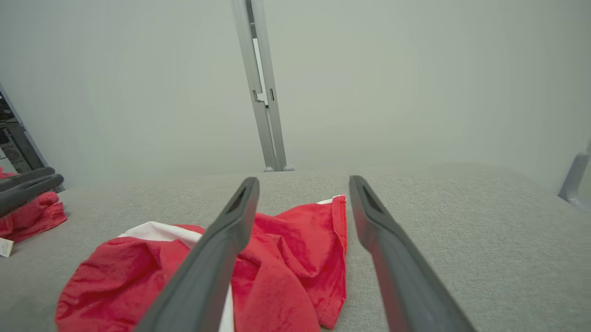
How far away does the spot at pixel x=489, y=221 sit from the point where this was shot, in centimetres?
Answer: 28.2 centimetres
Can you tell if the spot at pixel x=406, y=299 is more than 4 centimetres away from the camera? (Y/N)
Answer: Y
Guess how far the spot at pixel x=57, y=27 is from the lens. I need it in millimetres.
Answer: 676 millimetres
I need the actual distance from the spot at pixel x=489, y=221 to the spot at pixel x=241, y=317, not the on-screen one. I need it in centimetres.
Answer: 31.2 centimetres
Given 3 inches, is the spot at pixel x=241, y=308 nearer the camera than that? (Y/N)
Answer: N
